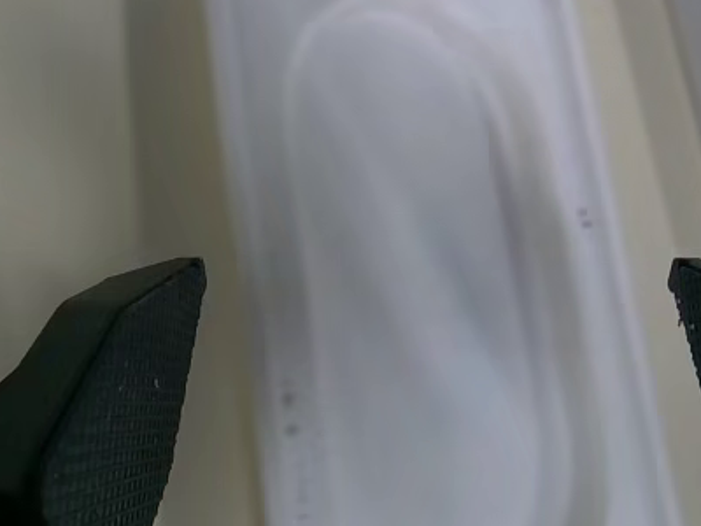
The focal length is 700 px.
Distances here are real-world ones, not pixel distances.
The spot at pixel 184,309 is how far from the spot at pixel 95,439?
3.0 centimeters.

Given 30 centimeters, is the spot at pixel 477,267 nearer the camera than that? Reply YES or NO.
YES.

Please tell me the depth of the spot at pixel 284,353 as seen from the camera.
12.5 centimeters.

